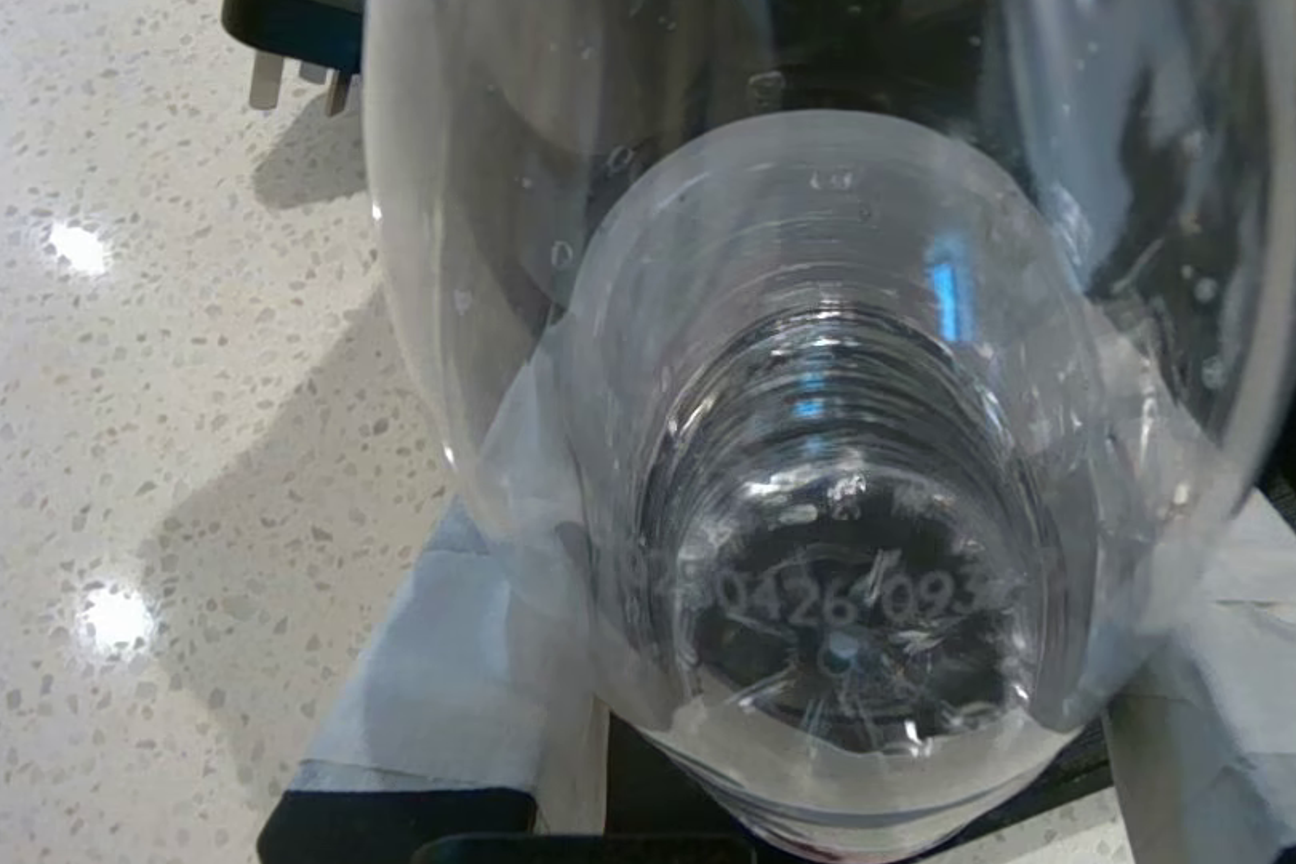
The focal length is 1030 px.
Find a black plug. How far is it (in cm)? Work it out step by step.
Pixel: (296, 2)
Edge pixels: (222, 19), (362, 27)
Apparent span = √((362 − 222)² + (27 − 19)²) = 140 px
Real span ≈ 3.0 cm
Depth = focal length × real span ÷ apparent span = 1030 × 3.0 ÷ 140 = 22.1 cm
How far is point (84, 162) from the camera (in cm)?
27.4
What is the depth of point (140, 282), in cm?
25.9
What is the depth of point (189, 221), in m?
0.26
